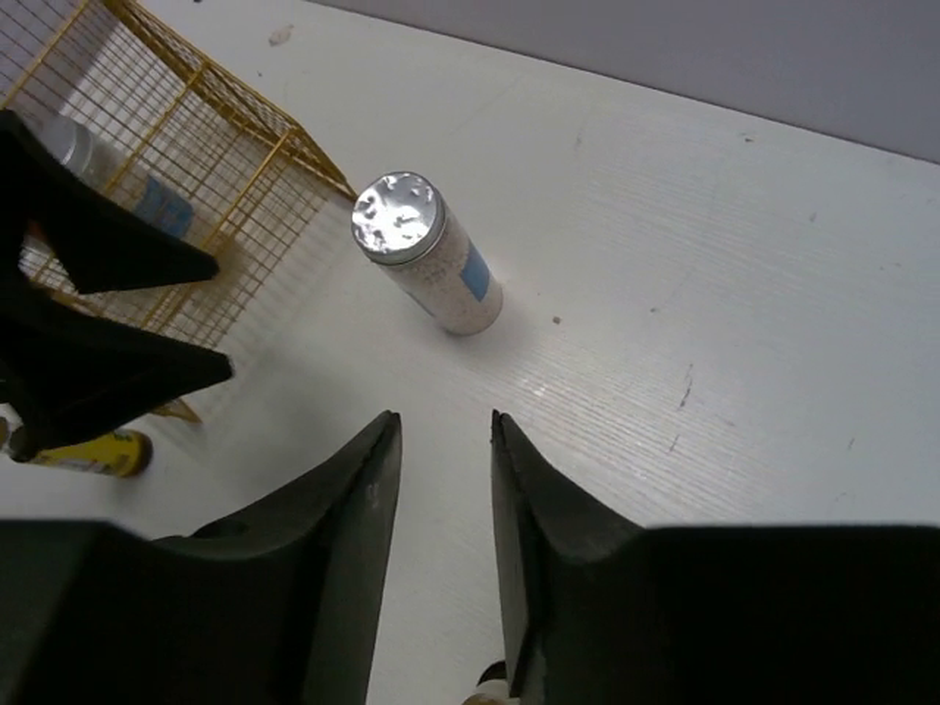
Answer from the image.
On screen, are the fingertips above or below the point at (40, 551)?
Above.
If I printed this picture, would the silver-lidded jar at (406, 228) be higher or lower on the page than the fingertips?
Higher.
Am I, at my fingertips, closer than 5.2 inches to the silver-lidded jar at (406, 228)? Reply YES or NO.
NO.
